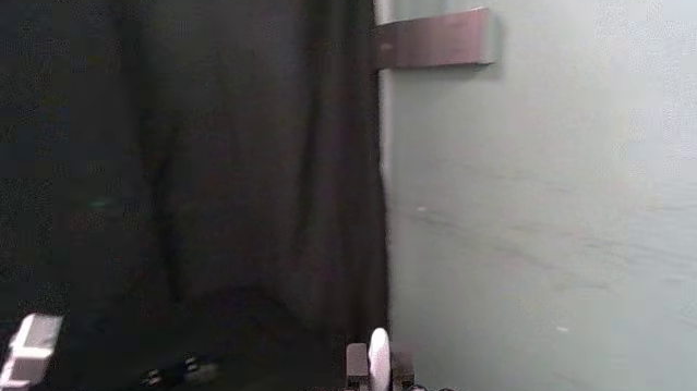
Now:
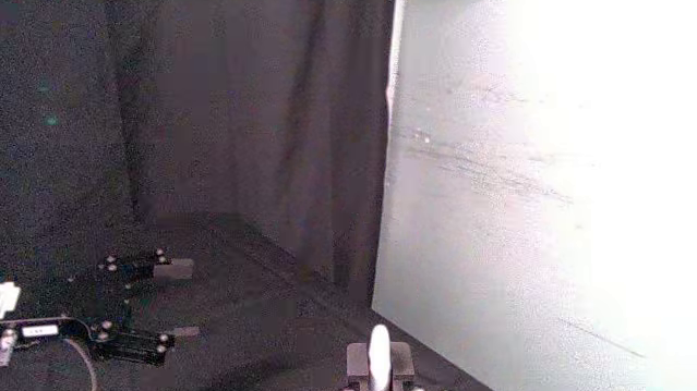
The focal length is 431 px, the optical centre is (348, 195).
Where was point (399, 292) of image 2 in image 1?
[413, 343]
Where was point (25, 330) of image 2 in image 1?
out of view
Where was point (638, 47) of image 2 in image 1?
[586, 135]
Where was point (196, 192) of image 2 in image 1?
[223, 269]
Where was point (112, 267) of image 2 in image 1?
[154, 380]
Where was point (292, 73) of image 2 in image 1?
[298, 160]
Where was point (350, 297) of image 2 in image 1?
hidden
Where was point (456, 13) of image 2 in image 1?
[434, 100]
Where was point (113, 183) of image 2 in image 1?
[153, 272]
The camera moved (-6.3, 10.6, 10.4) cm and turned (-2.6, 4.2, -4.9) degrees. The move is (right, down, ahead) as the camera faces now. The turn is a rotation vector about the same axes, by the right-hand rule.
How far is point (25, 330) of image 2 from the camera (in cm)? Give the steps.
Same point in image 1: out of view, so can't triangulate
Depth by eye ≈ 32.0 cm
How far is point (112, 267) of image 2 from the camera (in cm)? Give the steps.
Same point in image 1: (154, 380)
Lens distortion: small
Without the rotation = (154, 380) rotated by (2.6, -4.2, 4.9) degrees = (104, 345)
Shift in y = 345 − 267 = 78 px
Pixels from centre = 345 − 195 = 150 px
Depth = (focal length × move down − pixels from centre × move ahead) / shift = (431 × 10.6 − 150 × 10.4) / 78 = (4568.6 − 1560) / 78 = 3008.6 / 78 = 38.6 cm
